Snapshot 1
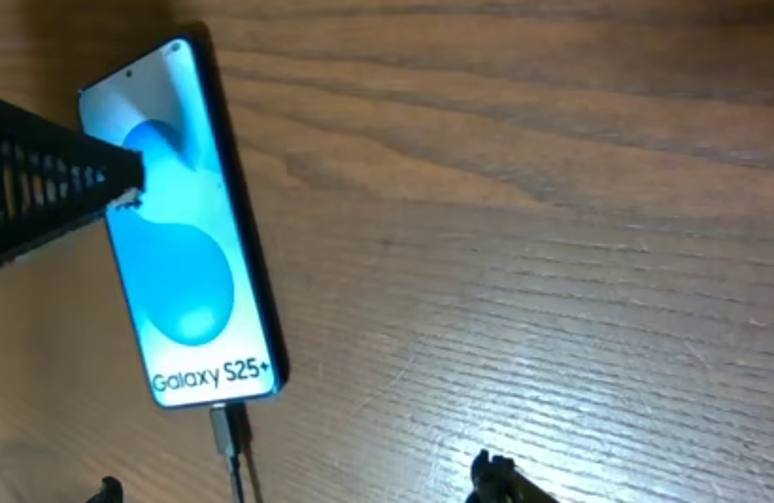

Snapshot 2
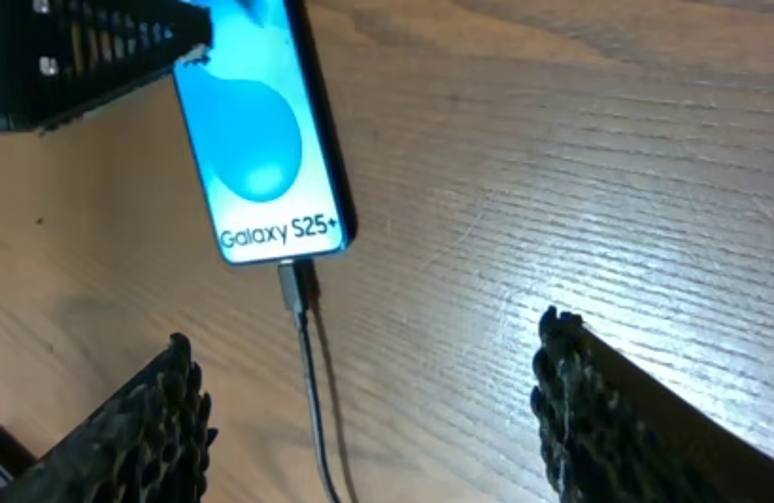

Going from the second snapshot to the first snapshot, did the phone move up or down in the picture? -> down
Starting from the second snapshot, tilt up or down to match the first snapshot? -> up
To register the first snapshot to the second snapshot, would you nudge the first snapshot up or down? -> up
